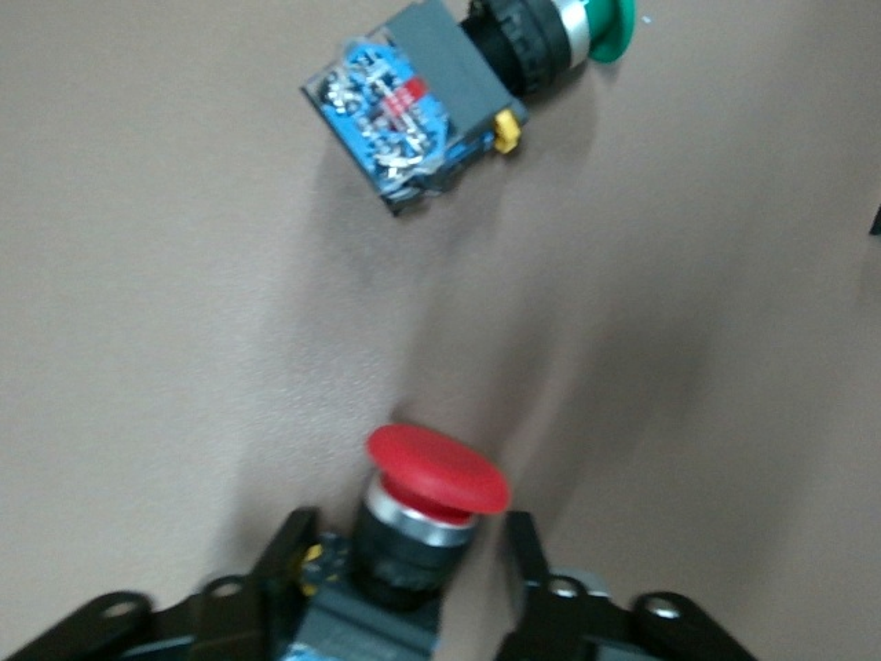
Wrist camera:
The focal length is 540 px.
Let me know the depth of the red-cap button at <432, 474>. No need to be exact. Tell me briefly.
The distance between the lens and the red-cap button at <432, 474> is 13 cm.
